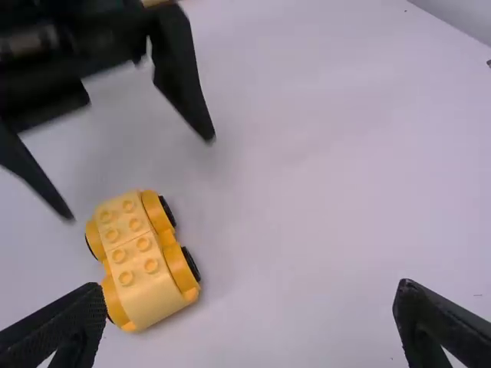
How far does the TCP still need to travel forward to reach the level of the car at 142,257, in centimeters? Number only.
8.1
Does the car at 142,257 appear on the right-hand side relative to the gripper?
no
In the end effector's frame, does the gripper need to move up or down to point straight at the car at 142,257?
down
